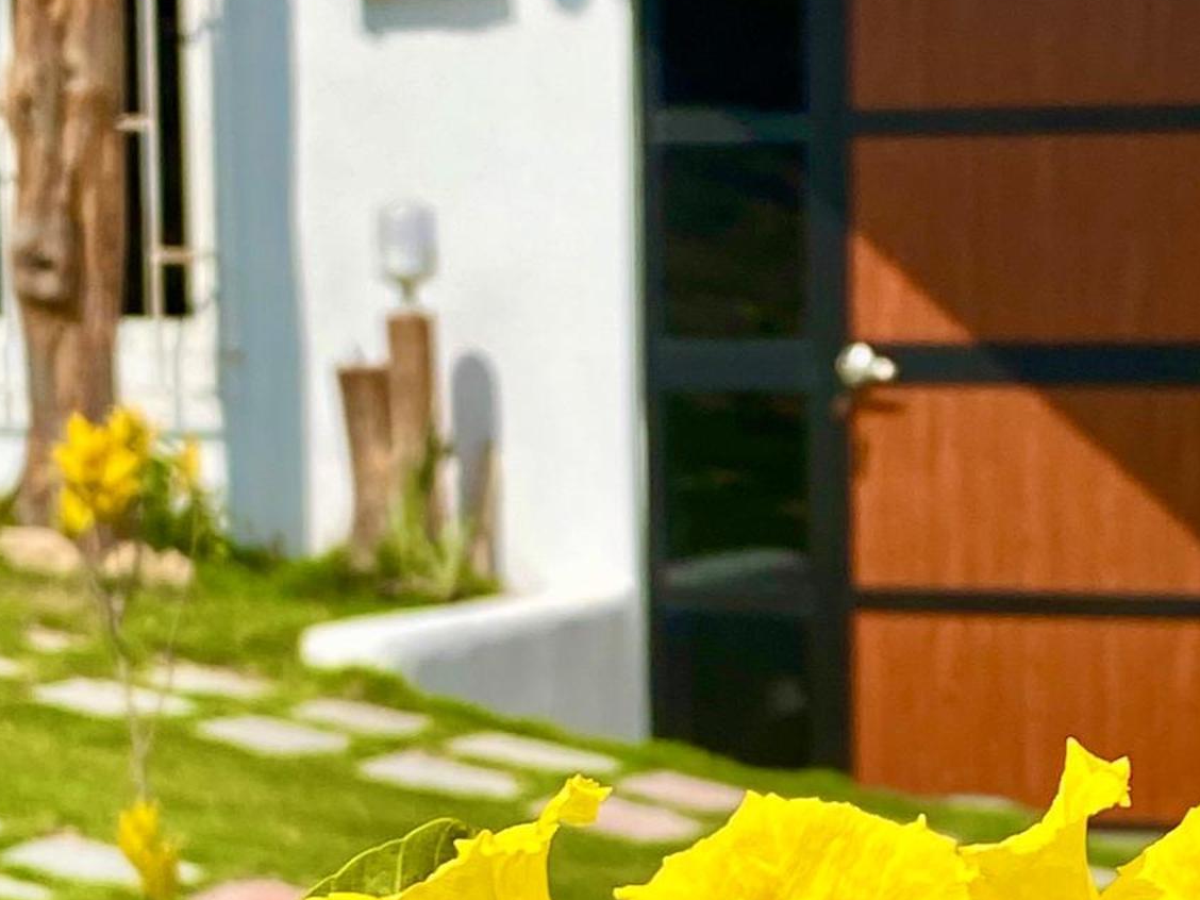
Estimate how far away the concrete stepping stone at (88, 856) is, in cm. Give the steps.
Endpoints: (22, 841), (189, 882)
True span ~ 33.4 cm
Apparent span = sqrt((189 - 22)**2 + (882 - 841)**2) = 172 px
Focal length ~ 2680 px
Depth = focal length * true span / apparent span = 2680 * 33.4 / 172 = 520.4 cm
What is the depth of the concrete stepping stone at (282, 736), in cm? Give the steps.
Endpoints: (196, 727), (347, 746)
True span ~ 36.0 cm
Apparent span = sqrt((347 - 196)**2 + (746 - 727)**2) = 152 px
Depth = focal length * true span / apparent span = 2680 * 36.0 / 152 = 634.7 cm
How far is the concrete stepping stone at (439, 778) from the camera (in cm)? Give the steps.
Endpoints: (360, 762), (522, 794)
True span ~ 37.5 cm
Apparent span = sqrt((522 - 360)**2 + (794 - 762)**2) = 165 px
Depth = focal length * true span / apparent span = 2680 * 37.5 / 165 = 609.1 cm
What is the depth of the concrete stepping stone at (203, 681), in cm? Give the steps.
Endpoints: (151, 672), (270, 693)
True span ~ 30.9 cm
Apparent span = sqrt((270 - 151)**2 + (693 - 672)**2) = 121 px
Depth = focal length * true span / apparent span = 2680 * 30.9 / 121 = 684.4 cm
